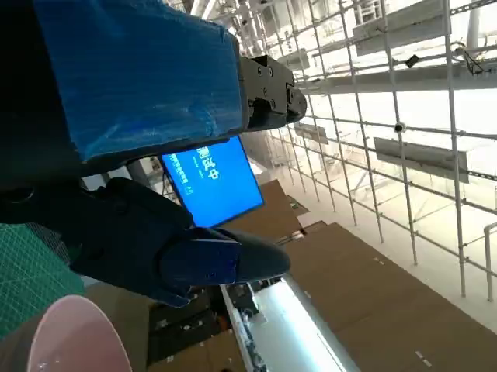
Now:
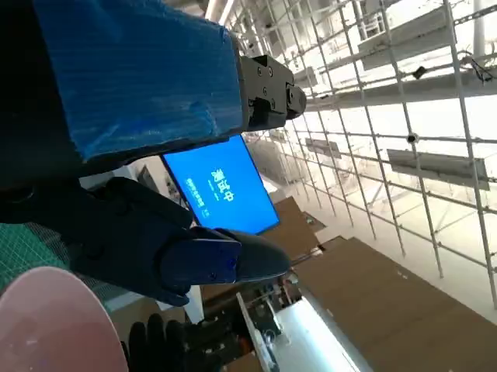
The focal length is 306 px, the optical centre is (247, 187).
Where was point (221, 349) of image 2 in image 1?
[199, 326]
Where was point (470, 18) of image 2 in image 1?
[467, 9]
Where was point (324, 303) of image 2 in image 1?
[303, 285]
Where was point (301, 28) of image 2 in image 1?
[297, 6]
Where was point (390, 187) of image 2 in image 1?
[374, 175]
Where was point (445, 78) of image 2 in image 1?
[437, 69]
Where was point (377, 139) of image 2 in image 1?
[365, 126]
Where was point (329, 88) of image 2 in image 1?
[321, 72]
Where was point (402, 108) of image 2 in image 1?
[392, 96]
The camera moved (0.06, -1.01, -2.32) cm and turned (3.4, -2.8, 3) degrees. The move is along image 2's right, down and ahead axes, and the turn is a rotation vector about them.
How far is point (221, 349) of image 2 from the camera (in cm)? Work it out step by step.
Same point in image 1: (199, 326)
Lens distortion: small
Without the rotation = (199, 326) rotated by (-3.4, 2.8, -3) degrees = (221, 350)
Shift in y = 350 − 349 = 1 px, too small to triangulate
Depth ≈ 283.6 cm
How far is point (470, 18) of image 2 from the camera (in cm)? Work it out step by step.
Same point in image 1: (467, 9)
Lens distortion: small
Without the rotation = (467, 9) rotated by (-3.4, 2.8, -3) degrees = (473, 15)
Shift in x = 473 − 470 = 3 px, too small to triangulate
Depth ≈ 207.1 cm
